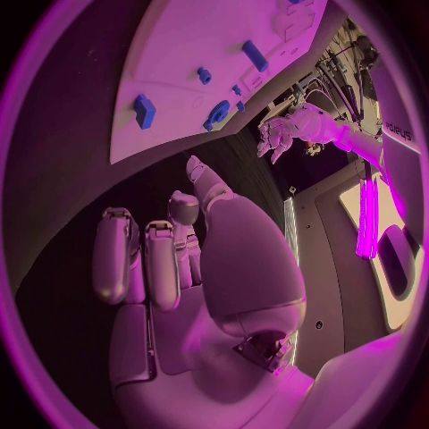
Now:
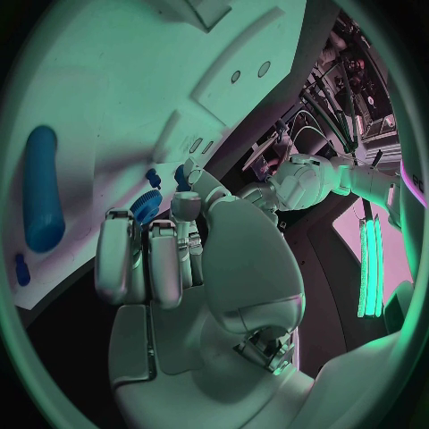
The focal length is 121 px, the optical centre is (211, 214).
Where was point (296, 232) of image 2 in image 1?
[304, 198]
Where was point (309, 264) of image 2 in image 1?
[314, 229]
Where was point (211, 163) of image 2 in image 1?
[250, 101]
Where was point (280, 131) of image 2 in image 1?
[297, 95]
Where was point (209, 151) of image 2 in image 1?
[257, 88]
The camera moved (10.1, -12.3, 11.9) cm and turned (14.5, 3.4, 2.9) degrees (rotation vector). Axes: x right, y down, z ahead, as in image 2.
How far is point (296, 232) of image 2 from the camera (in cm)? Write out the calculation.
Same point in image 1: (304, 198)
Lens distortion: too large to triangulate
Depth by eye: about 227.0 cm
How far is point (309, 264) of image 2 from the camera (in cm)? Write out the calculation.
Same point in image 1: (314, 229)
Lens distortion: too large to triangulate
Depth by eye: about 146.4 cm
